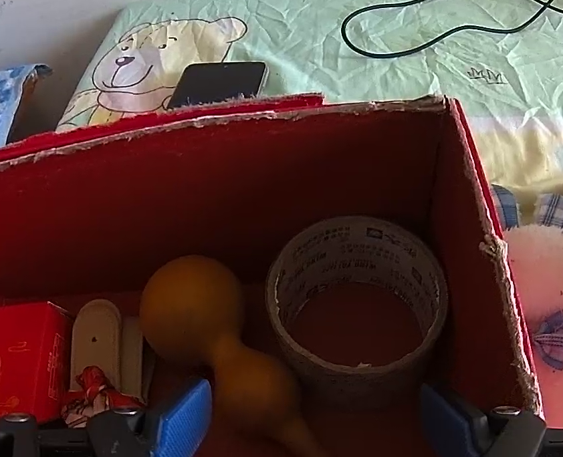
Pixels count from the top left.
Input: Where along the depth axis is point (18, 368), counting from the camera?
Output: It's roughly 213mm from the lens.
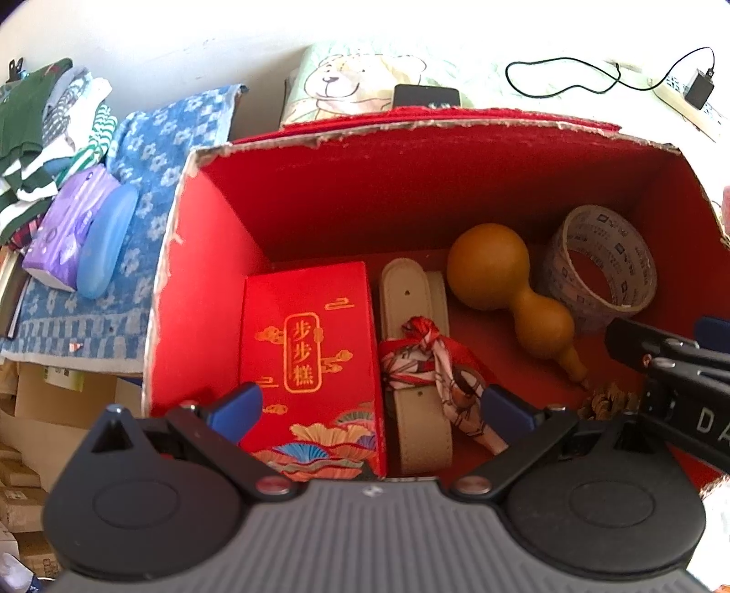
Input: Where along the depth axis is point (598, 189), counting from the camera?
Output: It's roughly 166mm from the lens.
